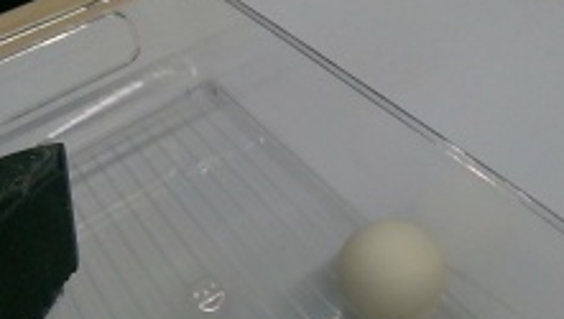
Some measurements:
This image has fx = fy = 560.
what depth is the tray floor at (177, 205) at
Looks like 28.0 centimeters.
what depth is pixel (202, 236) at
Looks like 26.6 centimeters.
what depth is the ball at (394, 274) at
Looks like 19.9 centimeters.
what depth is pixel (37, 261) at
Looks like 7.6 centimeters.
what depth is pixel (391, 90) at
Looks like 32.2 centimeters.
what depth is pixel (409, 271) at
Looks like 20.0 centimeters.
